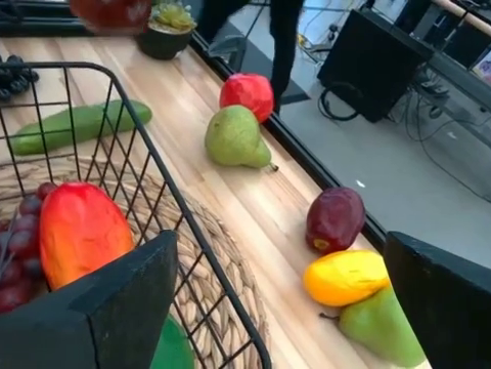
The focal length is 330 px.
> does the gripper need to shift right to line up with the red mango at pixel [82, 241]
No
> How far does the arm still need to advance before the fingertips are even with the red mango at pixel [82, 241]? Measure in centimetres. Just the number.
10.2
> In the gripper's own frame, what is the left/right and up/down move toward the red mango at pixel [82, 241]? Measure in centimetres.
left 12.9; down 5.9
